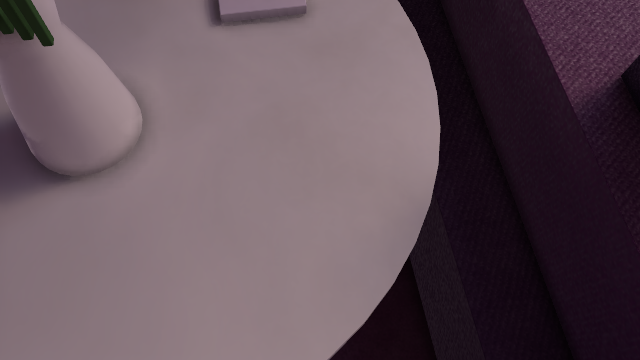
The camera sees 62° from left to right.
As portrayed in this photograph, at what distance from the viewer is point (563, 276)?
35.45 inches

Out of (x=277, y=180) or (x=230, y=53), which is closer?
(x=277, y=180)

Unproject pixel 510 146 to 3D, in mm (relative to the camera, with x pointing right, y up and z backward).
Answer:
(366, 64, -1019)

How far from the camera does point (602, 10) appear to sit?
0.900 meters

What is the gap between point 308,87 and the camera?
926 mm

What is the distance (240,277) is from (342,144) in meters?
0.273

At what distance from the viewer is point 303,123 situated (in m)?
0.893

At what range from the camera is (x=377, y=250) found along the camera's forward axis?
0.800 meters

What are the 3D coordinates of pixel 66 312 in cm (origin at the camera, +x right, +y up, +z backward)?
(-35.4, -18.5, -74.1)

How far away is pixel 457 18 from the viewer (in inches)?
46.27

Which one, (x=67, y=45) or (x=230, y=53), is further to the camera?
(x=230, y=53)

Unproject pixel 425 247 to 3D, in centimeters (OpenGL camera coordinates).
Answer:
(22.8, -14.6, -114.9)

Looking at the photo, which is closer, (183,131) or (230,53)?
(183,131)

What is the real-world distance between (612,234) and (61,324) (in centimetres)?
78.4

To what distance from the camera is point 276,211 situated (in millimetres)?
821

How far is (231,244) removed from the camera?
2.607 ft

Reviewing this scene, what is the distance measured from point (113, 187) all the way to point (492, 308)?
67.3 cm

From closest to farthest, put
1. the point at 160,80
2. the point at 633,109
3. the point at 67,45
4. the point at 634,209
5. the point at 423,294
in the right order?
the point at 67,45
the point at 634,209
the point at 633,109
the point at 160,80
the point at 423,294

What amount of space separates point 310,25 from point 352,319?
0.543m

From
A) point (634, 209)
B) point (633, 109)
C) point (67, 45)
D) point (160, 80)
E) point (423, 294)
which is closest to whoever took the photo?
point (67, 45)

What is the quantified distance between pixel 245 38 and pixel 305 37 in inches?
4.31

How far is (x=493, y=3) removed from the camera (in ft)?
3.294

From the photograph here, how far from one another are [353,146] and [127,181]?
1.196ft
